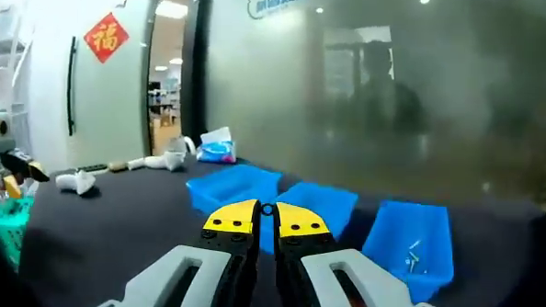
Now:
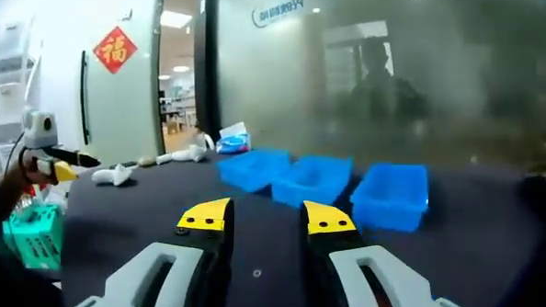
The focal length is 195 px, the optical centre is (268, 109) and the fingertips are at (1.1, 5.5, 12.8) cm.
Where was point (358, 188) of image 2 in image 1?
[370, 236]
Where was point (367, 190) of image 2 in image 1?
[377, 237]
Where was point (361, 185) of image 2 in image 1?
[372, 231]
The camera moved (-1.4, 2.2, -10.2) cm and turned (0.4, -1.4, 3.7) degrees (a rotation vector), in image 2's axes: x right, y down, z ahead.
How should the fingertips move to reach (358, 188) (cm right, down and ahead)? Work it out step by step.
Match in image 1: (370, 236)
Lens distortion: too large to triangulate
Depth by eye ≈ 27.4 cm
Right of the camera ≈ 14.6 cm
Down from the camera ≈ 12.9 cm
Offset = (right, down, depth) - fingertips = (14.6, 12.9, 27.4) - (1.1, 5.5, 12.8) = (13.5, 7.4, 14.6) cm
Between the fingers? no
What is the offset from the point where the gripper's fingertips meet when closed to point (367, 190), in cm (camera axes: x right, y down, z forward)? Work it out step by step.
Match in image 1: (377, 237)
Lens distortion: too large to triangulate
Depth by eye ≈ 28.7 cm
Right of the camera ≈ 17.1 cm
Down from the camera ≈ 14.1 cm
Offset = (right, down, depth) - fingertips = (17.1, 14.1, 28.7) - (1.1, 5.5, 12.8) = (16.0, 8.6, 15.9) cm
Between the fingers? no
